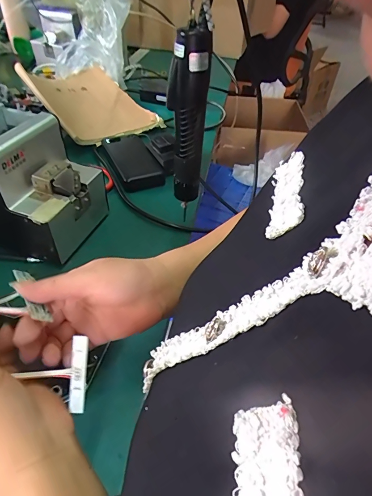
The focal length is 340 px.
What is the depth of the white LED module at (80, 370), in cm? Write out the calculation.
Edge pixels: (81, 335), (76, 414)
True size across the line of sight ≈ 5.8 cm
Size in the image = √((81 - 76)² + (414 - 335)²) = 79 px
Depth = focal length × true size / size in the image = 340 × 5.8 / 79 = 25.0 cm
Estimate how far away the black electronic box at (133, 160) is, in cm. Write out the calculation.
Edge pixels: (122, 137), (149, 188)
True size across the line of sight ≈ 10.7 cm
Size in the image = √((149 - 122)² + (188 - 137)²) = 58 px
Depth = focal length × true size / size in the image = 340 × 10.7 / 58 = 62.7 cm
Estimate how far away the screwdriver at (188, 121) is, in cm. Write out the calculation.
Edge pixels: (194, 19), (176, 199)
True size across the line of sight ≈ 21.9 cm
Size in the image = √((194 - 176)² + (199 - 19)²) = 181 px
Depth = focal length × true size / size in the image = 340 × 21.9 / 181 = 41.1 cm
